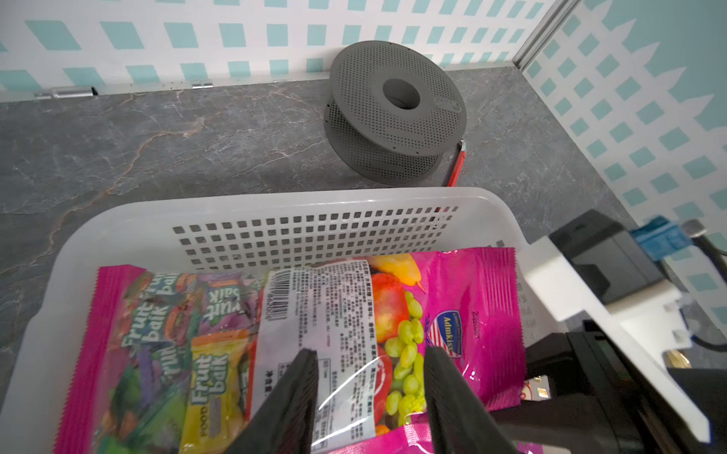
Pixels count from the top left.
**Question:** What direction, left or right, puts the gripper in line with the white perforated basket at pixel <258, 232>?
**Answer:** Left.

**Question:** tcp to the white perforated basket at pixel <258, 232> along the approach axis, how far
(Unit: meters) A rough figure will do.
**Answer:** 0.12m.

